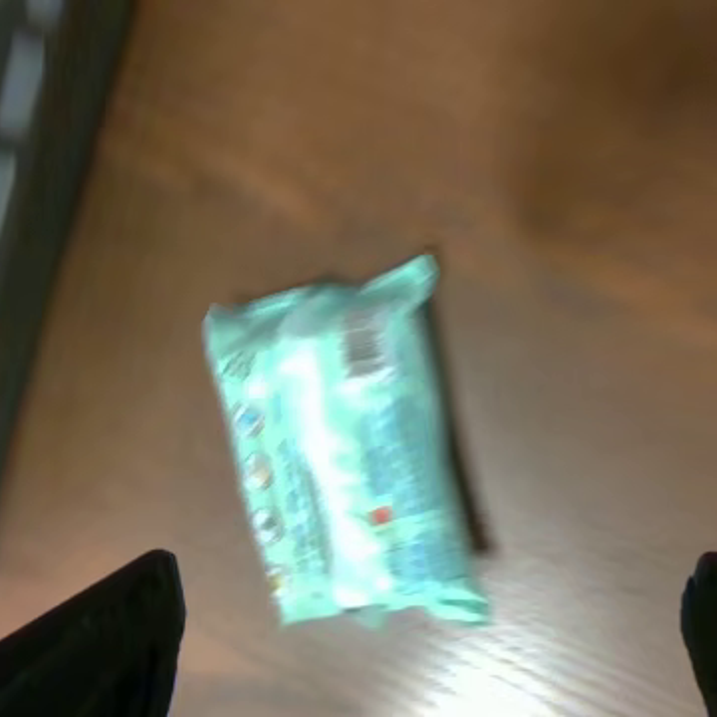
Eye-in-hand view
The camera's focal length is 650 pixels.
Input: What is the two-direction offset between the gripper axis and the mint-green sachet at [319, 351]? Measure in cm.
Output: 3.9 to the left, 2.8 down
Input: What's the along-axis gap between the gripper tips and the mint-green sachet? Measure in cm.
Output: 14.1
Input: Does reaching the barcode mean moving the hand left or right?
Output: left
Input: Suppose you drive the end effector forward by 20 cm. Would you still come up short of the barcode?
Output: no
